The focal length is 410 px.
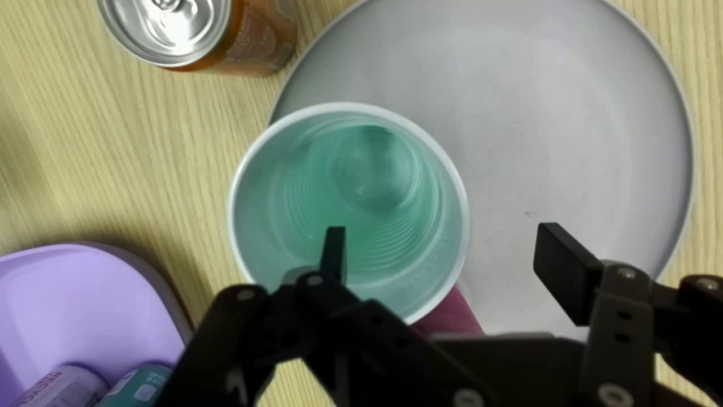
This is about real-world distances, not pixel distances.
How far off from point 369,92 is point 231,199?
5.20 inches

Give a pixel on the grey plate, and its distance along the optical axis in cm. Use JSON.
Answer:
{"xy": [542, 112], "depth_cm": 25.3}

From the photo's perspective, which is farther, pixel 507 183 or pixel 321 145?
pixel 507 183

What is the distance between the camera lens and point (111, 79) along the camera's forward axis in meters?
0.270

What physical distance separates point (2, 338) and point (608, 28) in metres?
0.478

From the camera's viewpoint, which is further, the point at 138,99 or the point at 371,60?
the point at 138,99

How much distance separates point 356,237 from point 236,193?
10.2 centimetres

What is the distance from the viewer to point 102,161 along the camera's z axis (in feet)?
0.935

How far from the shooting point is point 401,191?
26.9cm

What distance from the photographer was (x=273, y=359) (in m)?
0.101

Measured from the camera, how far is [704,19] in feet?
0.775

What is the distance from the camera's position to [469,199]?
27.0 cm

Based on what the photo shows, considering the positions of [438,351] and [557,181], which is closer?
[438,351]

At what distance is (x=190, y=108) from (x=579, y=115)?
0.246 meters

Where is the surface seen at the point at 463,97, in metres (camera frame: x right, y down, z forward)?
(0.060, -0.062, 0.254)

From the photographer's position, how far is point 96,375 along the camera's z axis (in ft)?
1.051

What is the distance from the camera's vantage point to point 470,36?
245mm

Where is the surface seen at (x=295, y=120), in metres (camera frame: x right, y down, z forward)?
(-0.025, -0.027, 0.145)
